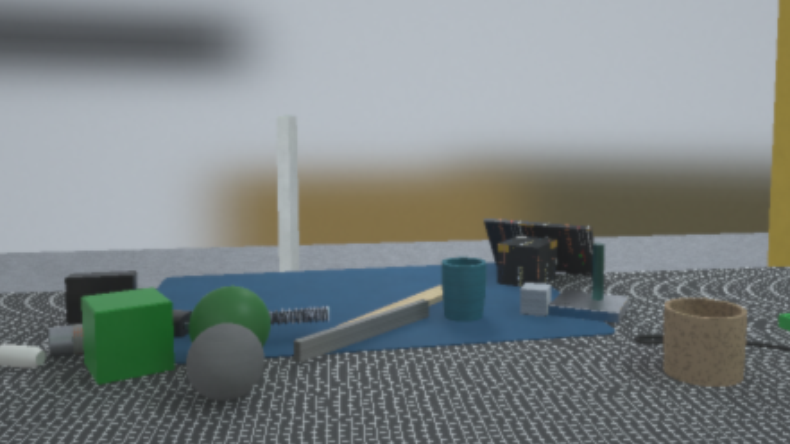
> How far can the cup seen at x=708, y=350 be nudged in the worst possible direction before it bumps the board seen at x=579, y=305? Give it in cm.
about 10.8 centimetres
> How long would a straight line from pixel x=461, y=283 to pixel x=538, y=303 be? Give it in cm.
about 8.9 centimetres
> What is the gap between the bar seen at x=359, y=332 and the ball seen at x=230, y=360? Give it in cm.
about 5.6 centimetres
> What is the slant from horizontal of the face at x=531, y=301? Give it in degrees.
about 90°
